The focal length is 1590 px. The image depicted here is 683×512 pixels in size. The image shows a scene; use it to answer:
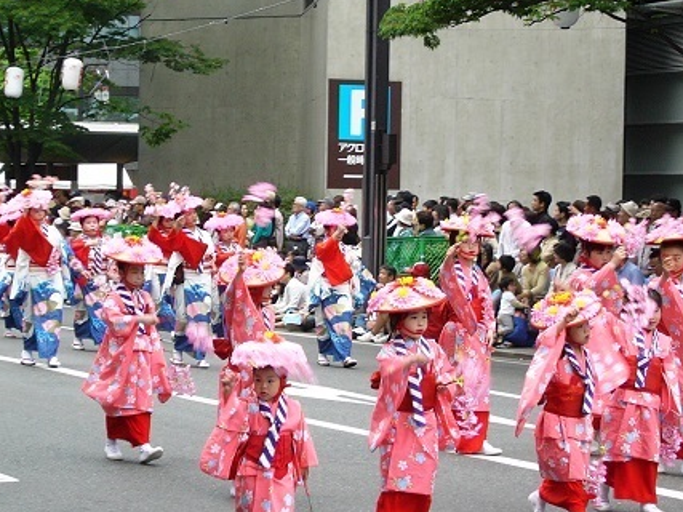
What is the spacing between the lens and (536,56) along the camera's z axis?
30.9 meters

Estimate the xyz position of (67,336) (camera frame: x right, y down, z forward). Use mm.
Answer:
(-3785, 1118, 21897)

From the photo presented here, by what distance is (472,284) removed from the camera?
1145cm

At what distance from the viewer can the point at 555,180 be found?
31.1 metres

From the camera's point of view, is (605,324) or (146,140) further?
(146,140)

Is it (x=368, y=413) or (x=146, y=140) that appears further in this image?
(x=146, y=140)

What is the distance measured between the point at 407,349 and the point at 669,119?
83.4 ft

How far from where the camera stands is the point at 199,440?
12139mm

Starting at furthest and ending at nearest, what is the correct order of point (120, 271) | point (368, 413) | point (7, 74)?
point (7, 74) → point (368, 413) → point (120, 271)

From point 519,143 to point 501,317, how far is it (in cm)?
1215

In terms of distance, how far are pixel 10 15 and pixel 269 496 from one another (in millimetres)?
25027

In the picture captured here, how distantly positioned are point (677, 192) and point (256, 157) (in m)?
9.04

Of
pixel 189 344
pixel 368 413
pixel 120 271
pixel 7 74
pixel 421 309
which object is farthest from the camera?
pixel 7 74

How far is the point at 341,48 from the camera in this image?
29896 millimetres

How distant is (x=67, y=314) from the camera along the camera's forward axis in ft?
87.8

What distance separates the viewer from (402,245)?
21416 mm

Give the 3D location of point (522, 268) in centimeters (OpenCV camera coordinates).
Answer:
(221, 15, 1944)

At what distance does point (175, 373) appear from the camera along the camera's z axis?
11.3 meters

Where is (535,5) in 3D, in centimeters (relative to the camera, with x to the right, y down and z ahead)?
(234, -303, 1921)

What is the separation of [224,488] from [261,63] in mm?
25014

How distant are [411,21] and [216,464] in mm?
12113

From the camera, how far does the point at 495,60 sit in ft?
101

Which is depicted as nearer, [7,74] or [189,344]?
[189,344]
